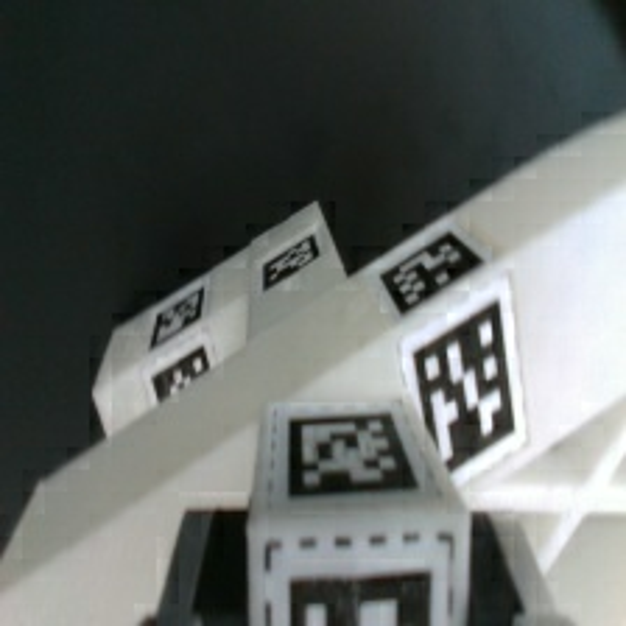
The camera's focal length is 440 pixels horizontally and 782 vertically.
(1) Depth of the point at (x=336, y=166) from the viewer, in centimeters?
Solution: 18.7
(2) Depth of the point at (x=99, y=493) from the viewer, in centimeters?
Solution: 10.5
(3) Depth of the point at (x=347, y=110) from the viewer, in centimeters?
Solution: 18.4
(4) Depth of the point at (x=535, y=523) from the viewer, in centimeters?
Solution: 11.0
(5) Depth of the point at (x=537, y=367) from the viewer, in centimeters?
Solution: 9.7
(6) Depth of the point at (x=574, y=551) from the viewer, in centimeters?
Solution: 11.6
